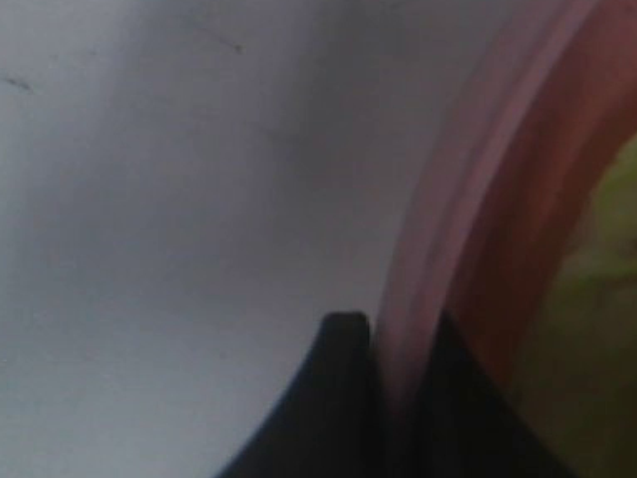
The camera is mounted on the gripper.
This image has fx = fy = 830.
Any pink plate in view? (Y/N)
Y

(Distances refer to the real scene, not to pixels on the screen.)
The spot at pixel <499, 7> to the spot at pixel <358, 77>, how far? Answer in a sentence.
The estimated distance from the spot at pixel <358, 77> to the spot at pixel <499, 7> is 4.1cm.

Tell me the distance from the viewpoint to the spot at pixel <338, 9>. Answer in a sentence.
The distance between the lens and the spot at pixel <338, 9> is 19.1cm.

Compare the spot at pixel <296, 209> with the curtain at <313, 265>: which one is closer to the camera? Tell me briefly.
I can't find the curtain in this picture.

